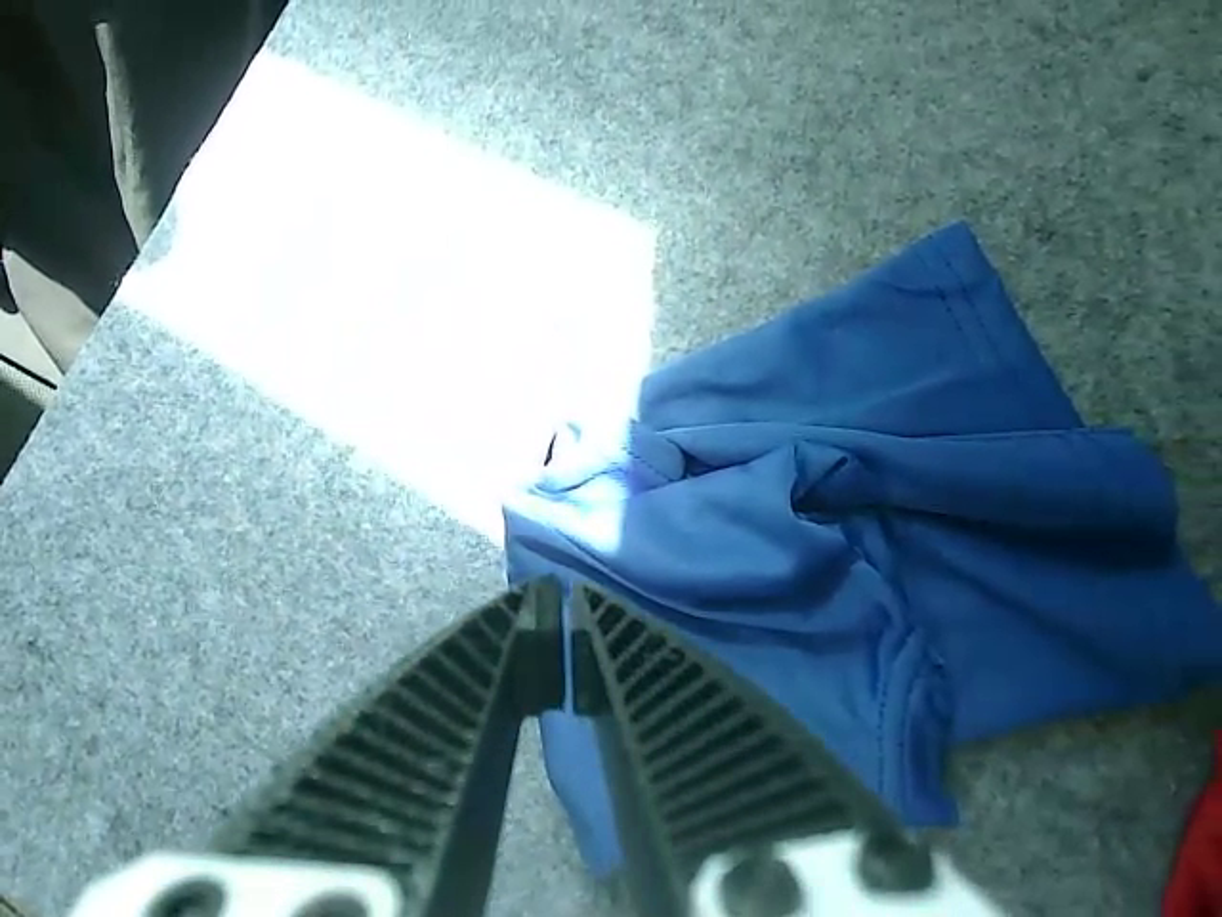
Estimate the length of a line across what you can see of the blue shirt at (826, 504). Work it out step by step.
Physical size ≈ 15.2 cm
Endpoints: (736, 335), (955, 744)
Size in pixels = √((955 − 736)² + (744 − 335)²) = 464 px
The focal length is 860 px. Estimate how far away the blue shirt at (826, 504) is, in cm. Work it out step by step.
Depth = focal length × physical size / size in pixels = 860 × 15.2 / 464 = 28.2 cm
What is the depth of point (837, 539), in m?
0.260
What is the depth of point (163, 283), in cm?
36.3
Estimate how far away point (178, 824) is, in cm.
32.7
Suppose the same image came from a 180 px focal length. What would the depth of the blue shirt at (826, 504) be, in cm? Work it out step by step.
Depth = focal length × physical size / size in pixels = 180 × 15.2 / 464 = 5.9 cm
